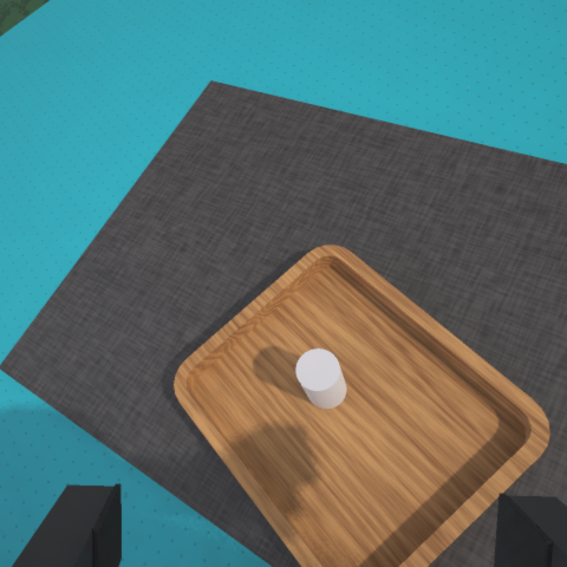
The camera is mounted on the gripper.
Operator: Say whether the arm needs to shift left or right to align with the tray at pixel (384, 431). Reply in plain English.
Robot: Pretty sure it's right.
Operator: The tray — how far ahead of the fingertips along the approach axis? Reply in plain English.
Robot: 4.0 inches more.
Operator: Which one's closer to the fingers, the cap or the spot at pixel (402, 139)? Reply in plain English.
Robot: I'd say the cap.
